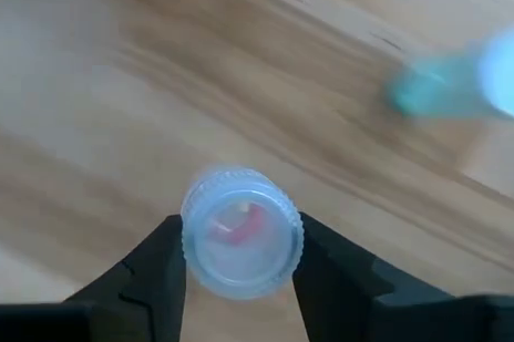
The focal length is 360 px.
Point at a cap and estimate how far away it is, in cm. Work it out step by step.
Location: (244, 229)
Endpoints: (183, 236), (303, 228)
Size in the image = sqrt((303 - 183)^2 + (236 - 228)^2) = 120 px
Actual size ≈ 3.1 cm
Distance = focal length * actual size / size in the image = 360 * 3.1 / 120 = 9.3 cm
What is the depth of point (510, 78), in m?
0.104
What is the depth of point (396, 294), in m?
0.060
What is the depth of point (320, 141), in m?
0.169
